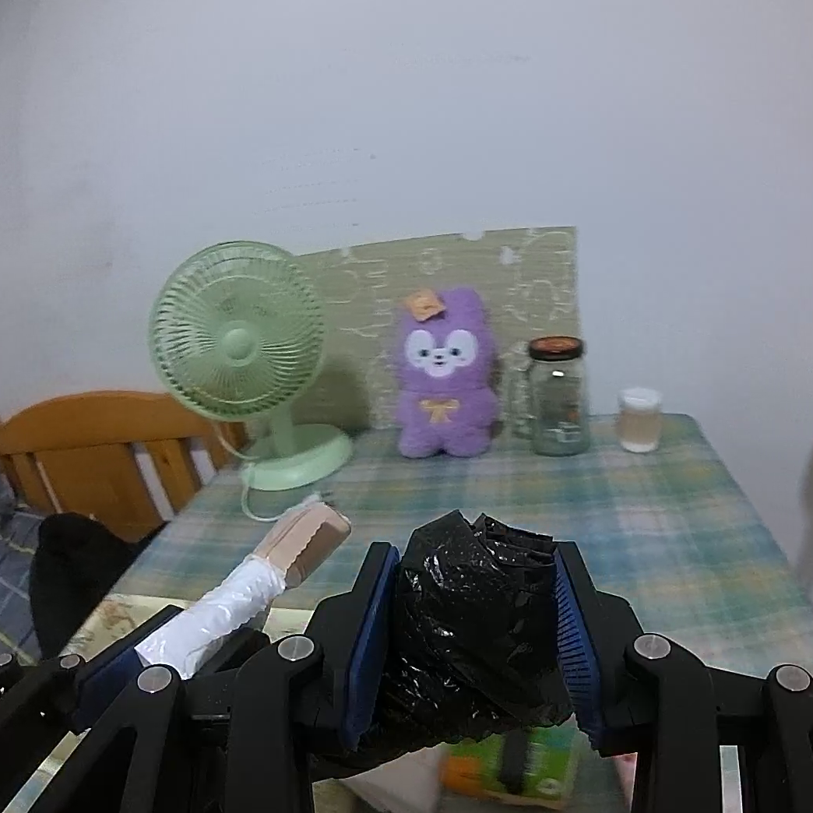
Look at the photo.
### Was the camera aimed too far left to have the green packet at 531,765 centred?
yes

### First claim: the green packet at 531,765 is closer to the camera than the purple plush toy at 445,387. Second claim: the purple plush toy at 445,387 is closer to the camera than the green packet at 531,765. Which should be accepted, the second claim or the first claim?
the first claim

